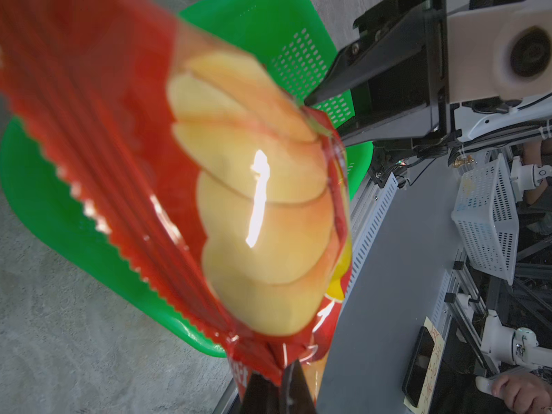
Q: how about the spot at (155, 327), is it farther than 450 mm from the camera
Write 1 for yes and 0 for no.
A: 0
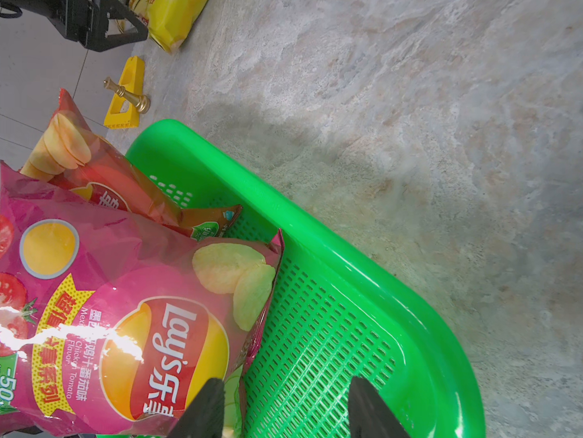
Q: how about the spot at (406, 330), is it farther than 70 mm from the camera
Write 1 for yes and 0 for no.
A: 1
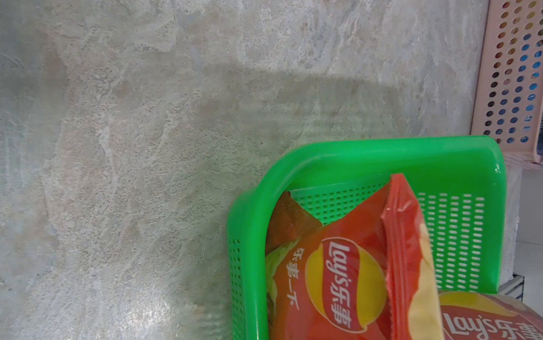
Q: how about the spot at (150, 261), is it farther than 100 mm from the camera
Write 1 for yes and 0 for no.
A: 1
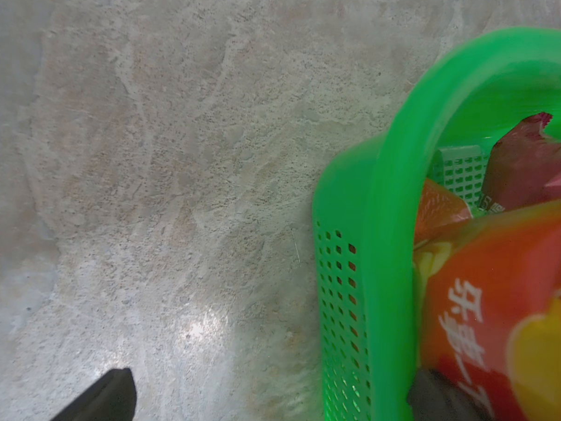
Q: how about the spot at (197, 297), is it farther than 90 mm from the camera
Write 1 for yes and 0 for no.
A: 1
